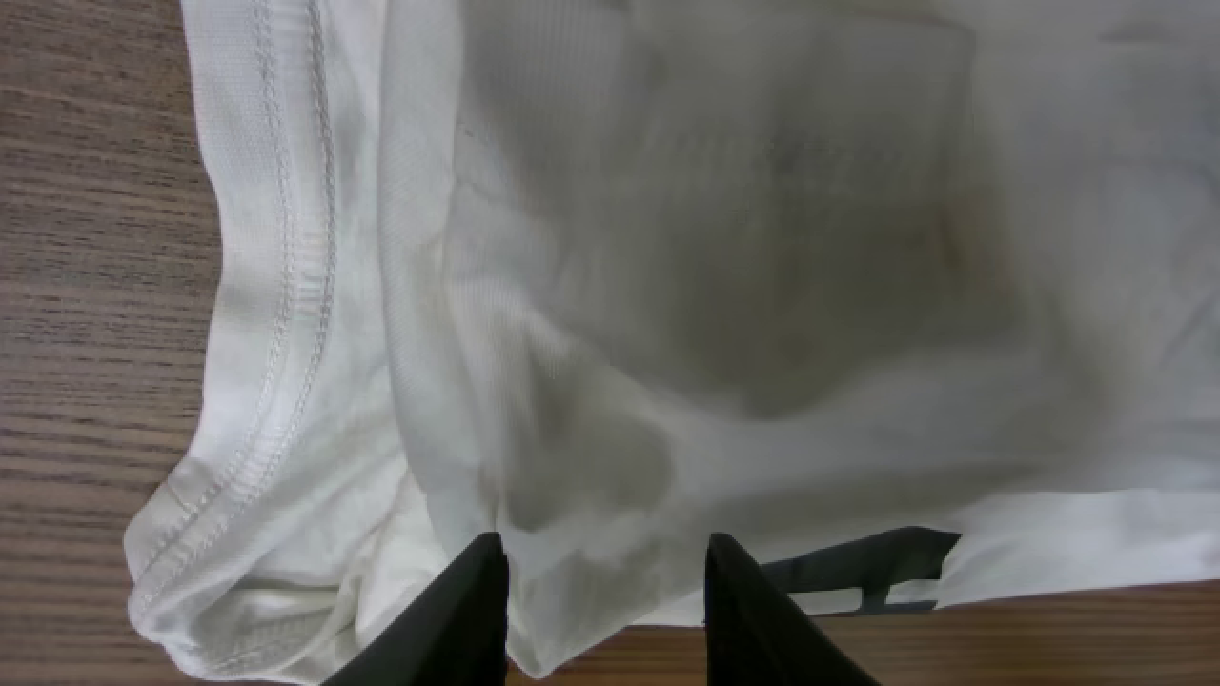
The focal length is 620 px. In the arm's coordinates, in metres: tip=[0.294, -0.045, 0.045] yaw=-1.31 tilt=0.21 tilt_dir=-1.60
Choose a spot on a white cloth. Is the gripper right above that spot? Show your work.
White cloth: at (744, 267)
Going straight down, the gripper lands at: (560, 380)
Offset right in the image ≈ 0.043 m
Offset up in the image ≈ 0.023 m
Image right, in the arm's axes = (cos(yaw), sin(yaw)) = (cos(-1.31), sin(-1.31)) = (0.258, -0.966)
Image up, in the arm's axes = (-sin(yaw), cos(yaw)) = (0.966, 0.258)
Move = offset right × image right + offset up × image up = 0.043 × (0.258, -0.966) + 0.023 × (0.966, 0.258) = (0.033, -0.036) m
Goal = tip + move = (0.294, -0.045) + (0.033, -0.036) = (0.327, -0.081) m
Distance to move = √(0.033² + (-0.036)²) = 0.049 m
Lined up (within 0.02 m)? 0.049 ≥ 0.02, so no
